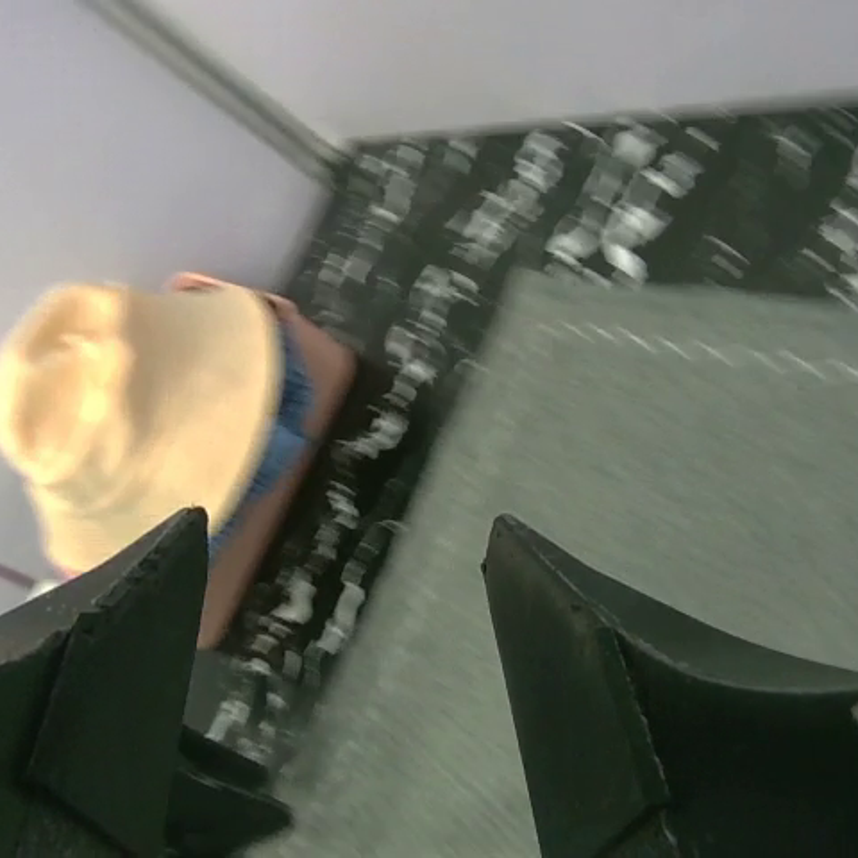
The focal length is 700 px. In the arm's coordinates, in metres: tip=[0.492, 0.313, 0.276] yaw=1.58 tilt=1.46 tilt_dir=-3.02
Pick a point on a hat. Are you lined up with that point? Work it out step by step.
Hat: pixel (127, 401)
Going straight down, the gripper lands at: (745, 698)
Error right in the picture ≈ -0.270 m
Error up in the picture ≈ 0.198 m
Picture right, in the arm's axes = (cos(yaw), sin(yaw)) = (cos(1.58), sin(1.58)) = (-0.009, 1.000)
Picture up, in the arm's axes = (-sin(yaw), cos(yaw)) = (-1.000, -0.009)
Move = error right * picture right + error up * picture up = -0.270 * (-0.009, 1.000) + 0.198 * (-1.000, -0.009) = (-0.196, -0.272) m
New position = tip + move = (0.492, 0.313) + (-0.196, -0.272) = (0.296, 0.041) m
Distance to move = sqrt((-0.196)^2 + (-0.272)^2) = 0.335 m
Lined up (within 0.02 m)? 0.335 >= 0.02, so no
